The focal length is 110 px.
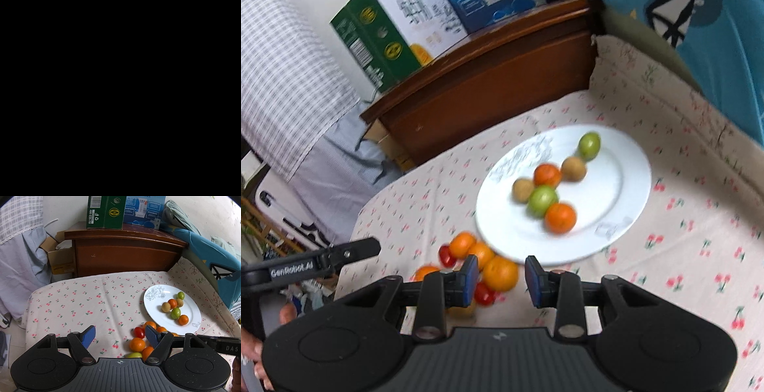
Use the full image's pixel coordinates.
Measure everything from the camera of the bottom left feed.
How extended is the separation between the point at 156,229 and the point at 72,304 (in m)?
0.558

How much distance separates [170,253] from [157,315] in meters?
0.302

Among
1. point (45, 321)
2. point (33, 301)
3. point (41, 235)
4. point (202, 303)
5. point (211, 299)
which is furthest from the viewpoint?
point (41, 235)

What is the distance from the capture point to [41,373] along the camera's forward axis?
4.0cm

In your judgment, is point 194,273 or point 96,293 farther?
point 194,273

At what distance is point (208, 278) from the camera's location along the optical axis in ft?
1.053

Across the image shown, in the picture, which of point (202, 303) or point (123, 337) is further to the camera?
point (202, 303)

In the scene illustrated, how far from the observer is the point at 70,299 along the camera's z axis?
0.302m

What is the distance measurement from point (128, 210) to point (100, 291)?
0.488 metres

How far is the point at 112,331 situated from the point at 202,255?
43.1cm

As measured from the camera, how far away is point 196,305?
334 mm

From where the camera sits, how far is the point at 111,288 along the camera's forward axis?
14.01 inches

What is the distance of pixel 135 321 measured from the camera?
0.282m

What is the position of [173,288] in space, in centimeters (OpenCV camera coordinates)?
(19.8, -4.1, 38.6)

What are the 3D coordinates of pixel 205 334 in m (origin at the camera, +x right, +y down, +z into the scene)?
(0.262, 0.106, 0.265)

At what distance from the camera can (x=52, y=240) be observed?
0.538 meters

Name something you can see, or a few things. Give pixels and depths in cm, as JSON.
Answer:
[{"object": "green fruit", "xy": [134, 355], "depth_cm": 19.9}, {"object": "white plate", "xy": [152, 308], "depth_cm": 30.6}, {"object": "wooden cabinet", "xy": [126, 254], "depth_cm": 39.5}, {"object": "blue cushion", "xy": [211, 256], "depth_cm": 29.5}, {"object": "cardboard box", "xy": [60, 259], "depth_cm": 45.1}]

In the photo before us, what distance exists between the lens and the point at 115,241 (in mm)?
345
